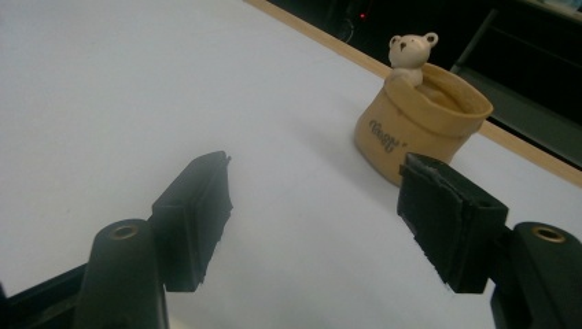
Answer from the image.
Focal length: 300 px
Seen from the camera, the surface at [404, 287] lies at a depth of 186 mm.
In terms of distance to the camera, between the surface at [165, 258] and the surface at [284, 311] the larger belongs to the surface at [284, 311].
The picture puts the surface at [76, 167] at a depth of 192 mm.
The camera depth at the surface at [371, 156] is 255 mm.
